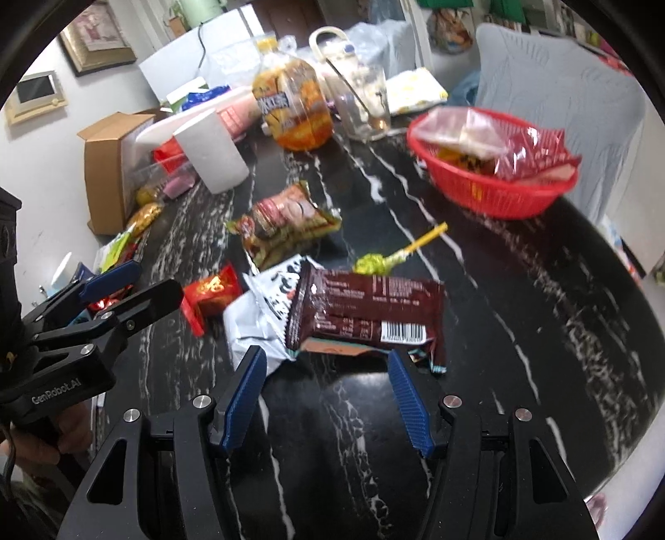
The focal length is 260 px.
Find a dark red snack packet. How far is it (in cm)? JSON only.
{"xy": [347, 314], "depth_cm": 13.7}
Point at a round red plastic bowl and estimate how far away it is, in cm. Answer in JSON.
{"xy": [481, 194], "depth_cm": 16.4}
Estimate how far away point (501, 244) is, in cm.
17.8
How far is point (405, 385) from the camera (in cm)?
9.3
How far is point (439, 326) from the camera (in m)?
0.15
